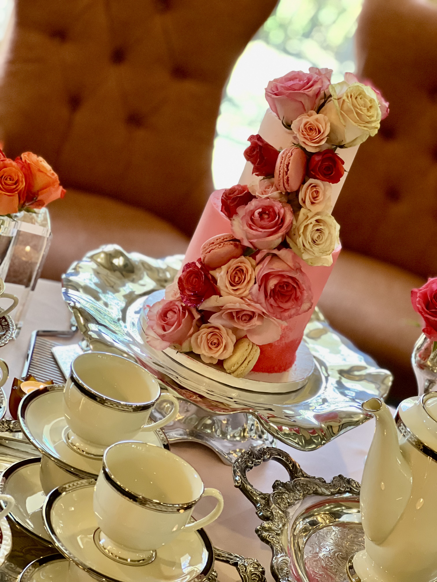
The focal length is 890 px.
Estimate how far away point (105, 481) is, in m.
0.748
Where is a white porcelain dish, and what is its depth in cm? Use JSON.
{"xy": [55, 430], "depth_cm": 83.9}
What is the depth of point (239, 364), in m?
1.030
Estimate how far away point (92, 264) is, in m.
1.225
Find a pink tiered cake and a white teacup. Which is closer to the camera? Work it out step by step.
Pink tiered cake: at (270, 231), depth ≈ 97.0 cm
White teacup: at (146, 500), depth ≈ 73.4 cm
Comparison: 73.4 < 97.0
Answer: white teacup
